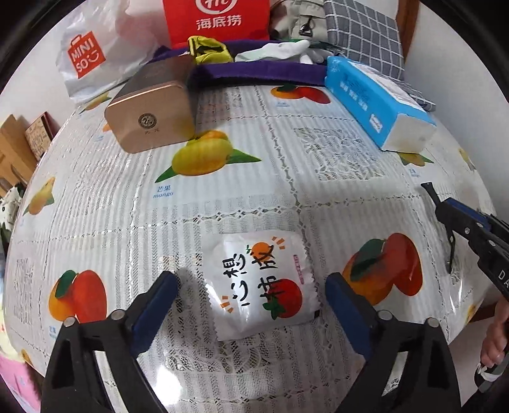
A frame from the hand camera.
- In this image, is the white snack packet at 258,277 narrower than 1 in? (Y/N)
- N
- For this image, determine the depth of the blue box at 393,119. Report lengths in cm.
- I'd say 13.4 cm.
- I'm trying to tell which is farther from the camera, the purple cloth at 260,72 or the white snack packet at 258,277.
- The purple cloth sits farther back.
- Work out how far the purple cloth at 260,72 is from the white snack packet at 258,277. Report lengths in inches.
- roughly 9.9 in
